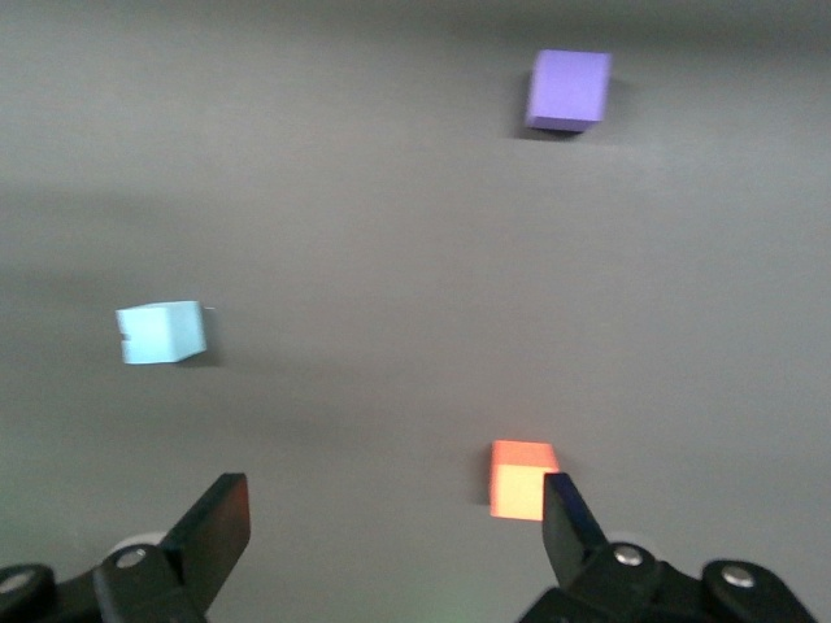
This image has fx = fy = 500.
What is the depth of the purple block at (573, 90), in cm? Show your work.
Physical size ~ 7.1 cm
Edges: (529, 85), (605, 95)
Apparent size = sqrt((605 - 529)**2 + (95 - 85)**2) = 77 px
Depth = focal length * physical size / apparent size = 500 * 7.1 / 77 = 46.1 cm
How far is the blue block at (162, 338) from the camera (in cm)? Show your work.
Physical size ~ 6.6 cm
Edges: (157, 303), (166, 362)
Apparent size = sqrt((166 - 157)**2 + (362 - 303)**2) = 60 px
Depth = focal length * physical size / apparent size = 500 * 6.6 / 60 = 55.0 cm
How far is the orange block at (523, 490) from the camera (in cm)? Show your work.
Physical size ~ 8.2 cm
Edges: (522, 518), (526, 443)
Apparent size = sqrt((526 - 522)**2 + (518 - 443)**2) = 75 px
Depth = focal length * physical size / apparent size = 500 * 8.2 / 75 = 54.7 cm
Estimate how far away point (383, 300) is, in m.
0.582
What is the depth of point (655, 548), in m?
0.596
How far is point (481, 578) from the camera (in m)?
0.629
